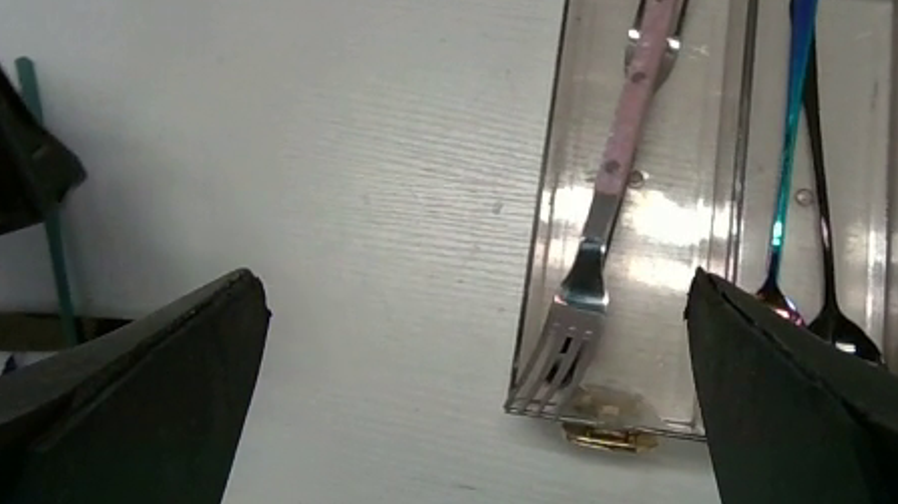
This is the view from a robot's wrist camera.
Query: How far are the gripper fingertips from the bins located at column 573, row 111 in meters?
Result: 0.246
